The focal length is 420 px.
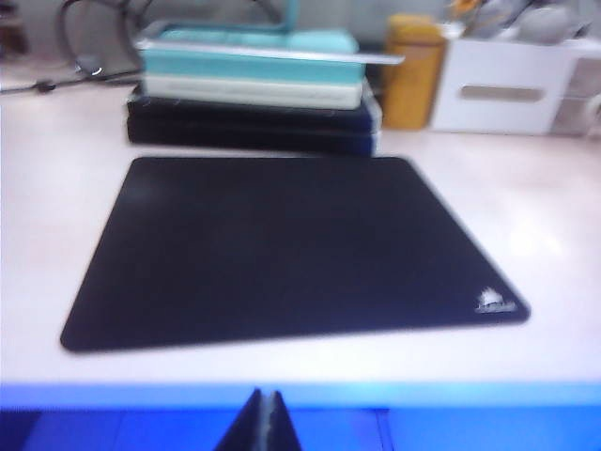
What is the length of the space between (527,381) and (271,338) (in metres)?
0.160

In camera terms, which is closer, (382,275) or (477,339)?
(477,339)

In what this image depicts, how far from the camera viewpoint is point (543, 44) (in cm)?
54.7

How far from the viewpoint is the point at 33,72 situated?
67.5cm

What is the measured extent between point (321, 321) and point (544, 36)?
19.30 inches

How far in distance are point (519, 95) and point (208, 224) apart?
0.465 meters

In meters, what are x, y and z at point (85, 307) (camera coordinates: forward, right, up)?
(0.282, -0.146, -0.053)

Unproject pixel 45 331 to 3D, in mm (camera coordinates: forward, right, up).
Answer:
(267, -164, -65)

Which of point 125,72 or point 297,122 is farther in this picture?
point 125,72

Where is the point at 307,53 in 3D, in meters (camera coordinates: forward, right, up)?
(0.507, -0.001, 0.206)

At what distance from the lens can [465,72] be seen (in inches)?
22.03

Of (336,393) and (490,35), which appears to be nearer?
(336,393)

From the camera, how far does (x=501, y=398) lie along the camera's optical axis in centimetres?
26.1

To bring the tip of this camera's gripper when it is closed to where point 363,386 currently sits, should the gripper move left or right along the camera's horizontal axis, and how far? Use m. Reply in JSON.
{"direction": "right", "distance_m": 0.042}

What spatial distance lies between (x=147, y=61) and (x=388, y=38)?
307 mm

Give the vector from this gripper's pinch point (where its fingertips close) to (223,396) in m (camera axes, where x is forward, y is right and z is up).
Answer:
(0.154, -0.040, -0.060)

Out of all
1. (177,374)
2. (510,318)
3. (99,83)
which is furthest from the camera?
(99,83)

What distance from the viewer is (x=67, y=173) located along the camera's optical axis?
431mm

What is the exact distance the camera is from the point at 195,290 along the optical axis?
30.1cm

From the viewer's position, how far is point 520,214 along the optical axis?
0.428 m

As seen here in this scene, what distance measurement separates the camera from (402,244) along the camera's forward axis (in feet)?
1.200

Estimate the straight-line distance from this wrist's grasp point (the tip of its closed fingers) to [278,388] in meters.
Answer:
0.166

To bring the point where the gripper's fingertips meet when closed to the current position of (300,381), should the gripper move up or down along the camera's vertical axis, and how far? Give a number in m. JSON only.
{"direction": "down", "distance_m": 0.053}

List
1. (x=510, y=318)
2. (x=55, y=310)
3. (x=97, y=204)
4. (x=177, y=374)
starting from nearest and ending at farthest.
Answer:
(x=177, y=374) → (x=55, y=310) → (x=510, y=318) → (x=97, y=204)

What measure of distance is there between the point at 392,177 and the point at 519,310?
207 millimetres

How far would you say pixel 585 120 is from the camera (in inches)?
23.30

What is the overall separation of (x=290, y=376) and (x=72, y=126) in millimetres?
443
